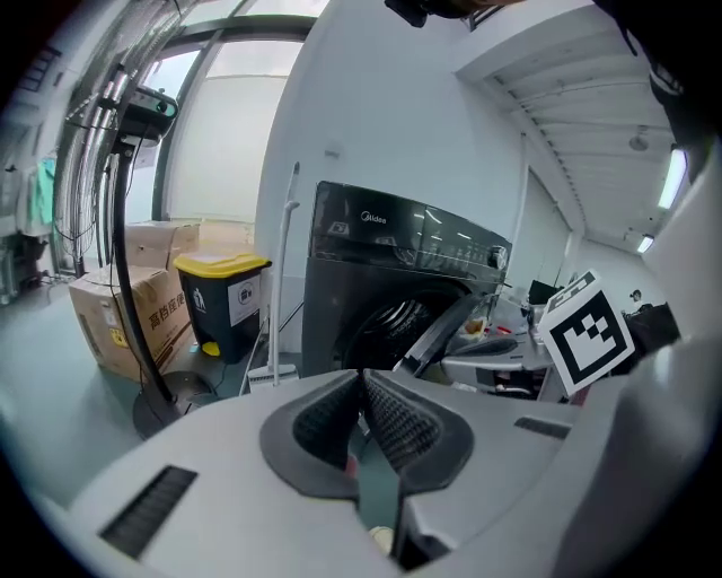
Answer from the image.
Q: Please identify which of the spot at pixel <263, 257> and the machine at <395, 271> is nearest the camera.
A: It looks like the machine at <395, 271> is nearer.
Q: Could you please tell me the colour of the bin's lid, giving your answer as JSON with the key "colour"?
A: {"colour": "yellow"}
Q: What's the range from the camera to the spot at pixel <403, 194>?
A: That's 109.7 cm.
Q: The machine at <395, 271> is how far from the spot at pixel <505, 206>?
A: ~207.3 cm
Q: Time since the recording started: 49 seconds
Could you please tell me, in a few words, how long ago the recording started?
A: 49 seconds ago
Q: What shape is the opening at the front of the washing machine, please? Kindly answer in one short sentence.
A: The opening is round.
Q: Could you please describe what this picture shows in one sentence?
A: A wide-angle view from behind a gripper shows a dark front-loading washing machine with its door open, beside a broom or mop, a bin and cardboard boxes in a bright indoor space.
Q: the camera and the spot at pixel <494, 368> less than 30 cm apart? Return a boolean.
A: true
